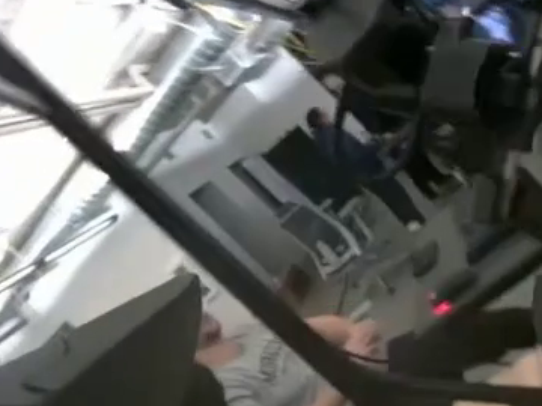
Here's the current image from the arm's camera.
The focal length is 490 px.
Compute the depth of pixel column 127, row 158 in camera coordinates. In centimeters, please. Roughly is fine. Roughly 69 centimeters from the viewpoint.
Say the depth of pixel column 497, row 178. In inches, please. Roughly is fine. 13 inches from the camera.
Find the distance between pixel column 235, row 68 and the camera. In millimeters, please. The depth is 5231 millimeters.
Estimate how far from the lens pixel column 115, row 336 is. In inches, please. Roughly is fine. The camera is 3 inches from pixel column 115, row 336.
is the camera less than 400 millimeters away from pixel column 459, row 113 Yes.
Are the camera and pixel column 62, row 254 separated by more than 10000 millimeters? No.
